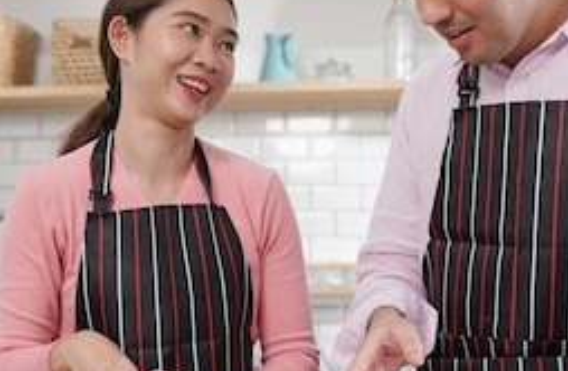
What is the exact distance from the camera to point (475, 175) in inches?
85.2

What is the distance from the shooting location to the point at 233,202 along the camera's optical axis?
2.50m

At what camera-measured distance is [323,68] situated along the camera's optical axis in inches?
171

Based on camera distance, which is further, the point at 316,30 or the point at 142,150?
the point at 316,30

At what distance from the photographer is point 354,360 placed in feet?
6.48

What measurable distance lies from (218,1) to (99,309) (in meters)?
0.58

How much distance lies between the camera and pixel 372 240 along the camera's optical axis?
91.1 inches

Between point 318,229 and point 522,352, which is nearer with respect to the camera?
point 522,352

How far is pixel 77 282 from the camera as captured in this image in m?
2.37

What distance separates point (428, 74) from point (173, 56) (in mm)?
443

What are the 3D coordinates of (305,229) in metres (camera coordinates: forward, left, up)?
(4.52, -0.07, -0.14)

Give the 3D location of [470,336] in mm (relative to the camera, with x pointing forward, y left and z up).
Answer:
(2158, -294, -237)

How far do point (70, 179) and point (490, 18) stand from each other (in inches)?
31.9

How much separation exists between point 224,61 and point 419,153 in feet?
1.32

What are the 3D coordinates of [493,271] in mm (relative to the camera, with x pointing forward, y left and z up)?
(2121, -323, -133)

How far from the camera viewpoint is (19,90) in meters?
4.31

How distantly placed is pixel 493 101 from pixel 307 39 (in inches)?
94.5

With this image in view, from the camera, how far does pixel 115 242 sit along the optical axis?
237 centimetres

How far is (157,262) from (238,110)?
225 cm

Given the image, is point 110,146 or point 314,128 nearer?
point 110,146

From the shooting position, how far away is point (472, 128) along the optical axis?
7.17 feet
